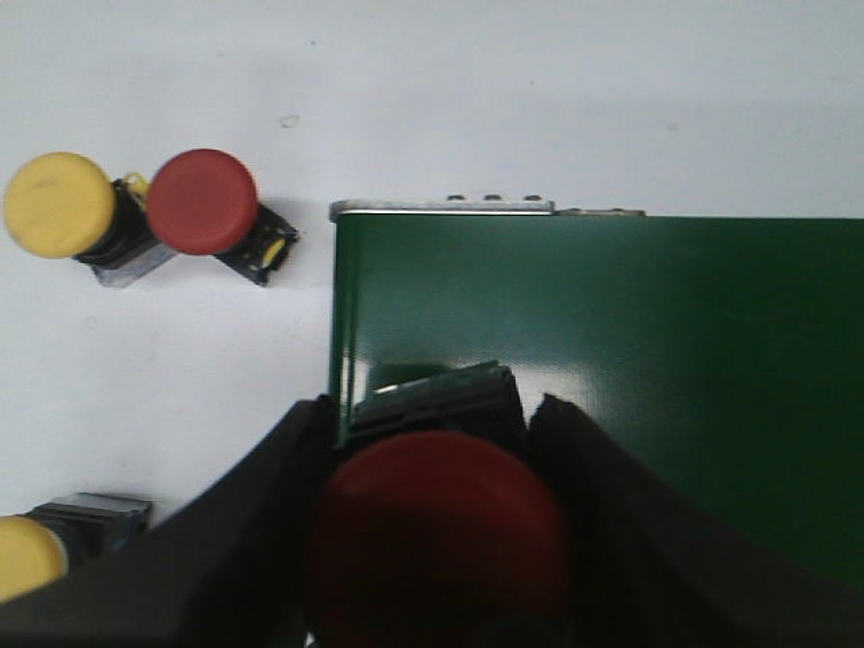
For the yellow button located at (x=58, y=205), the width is 3.7 centimeters.
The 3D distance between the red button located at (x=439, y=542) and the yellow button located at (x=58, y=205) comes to 20.2 centimeters.
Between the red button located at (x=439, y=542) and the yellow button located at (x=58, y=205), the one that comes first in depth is the red button.
